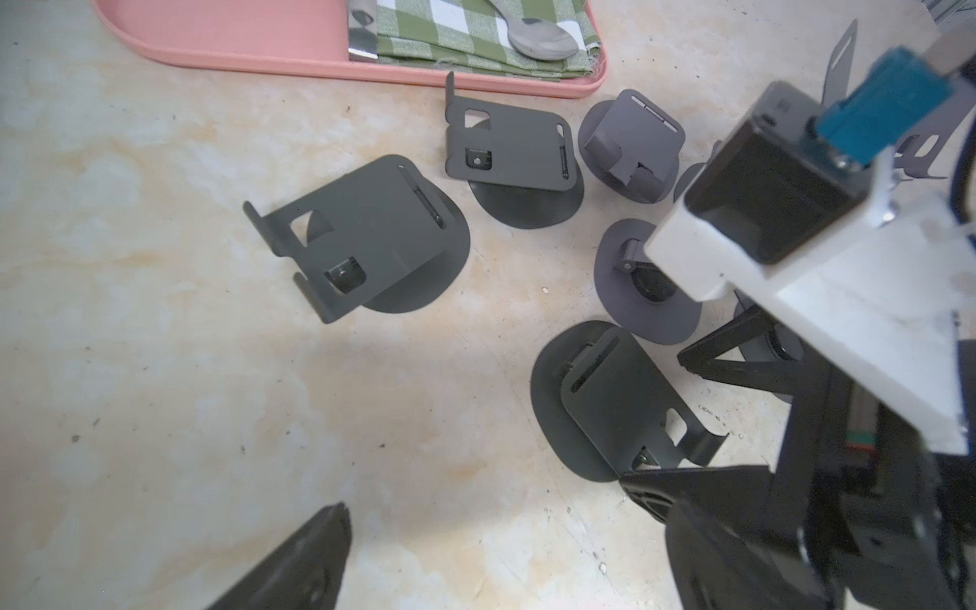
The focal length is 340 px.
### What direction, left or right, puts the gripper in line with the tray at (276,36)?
I'm going with left.

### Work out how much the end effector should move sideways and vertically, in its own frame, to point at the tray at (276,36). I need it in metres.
It's 0.133 metres left and 0.139 metres up.

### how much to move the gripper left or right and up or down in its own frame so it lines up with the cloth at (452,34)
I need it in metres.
You'd move 0.030 metres left and 0.144 metres up.

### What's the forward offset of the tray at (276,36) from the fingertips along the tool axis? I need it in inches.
7.6 inches.

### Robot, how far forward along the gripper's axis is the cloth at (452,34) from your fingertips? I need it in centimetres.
I'd say 21.3 centimetres.

